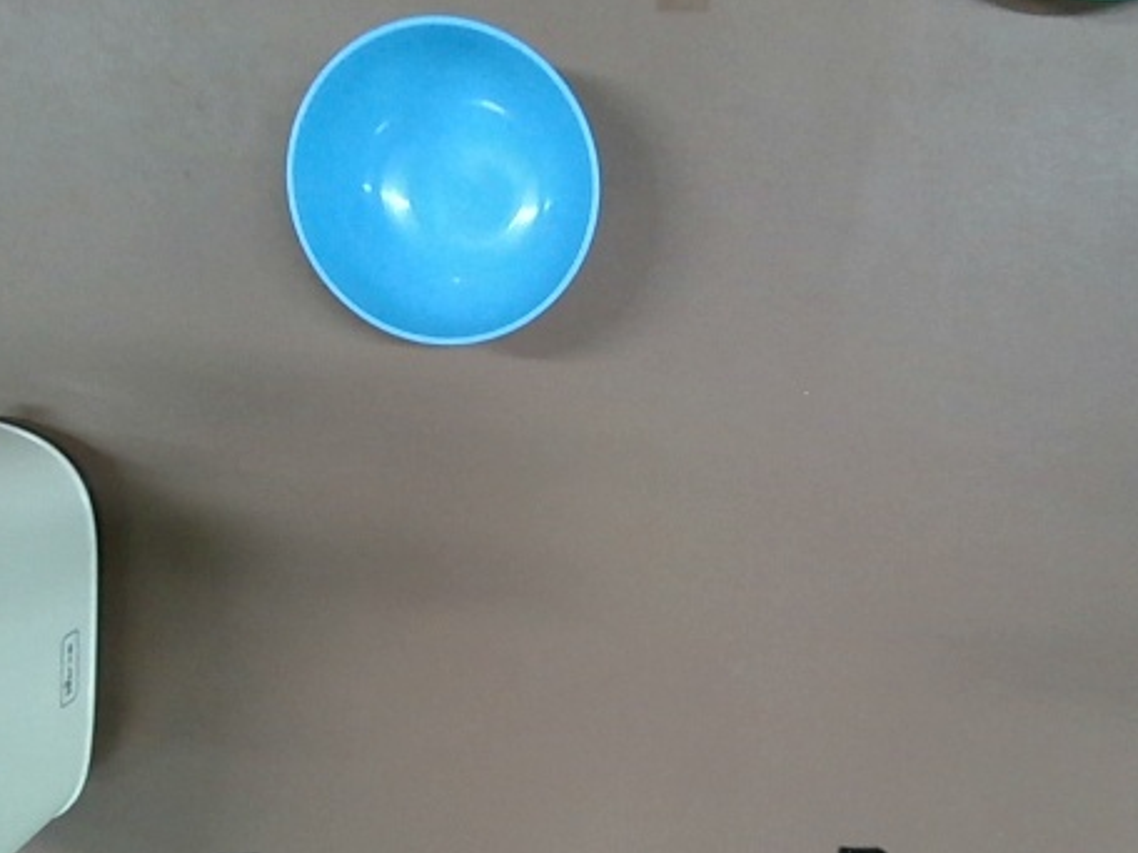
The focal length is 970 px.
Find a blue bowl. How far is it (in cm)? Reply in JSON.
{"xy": [440, 150], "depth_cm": 45.2}
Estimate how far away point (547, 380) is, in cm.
48.8
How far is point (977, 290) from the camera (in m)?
0.469
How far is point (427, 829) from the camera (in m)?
0.558
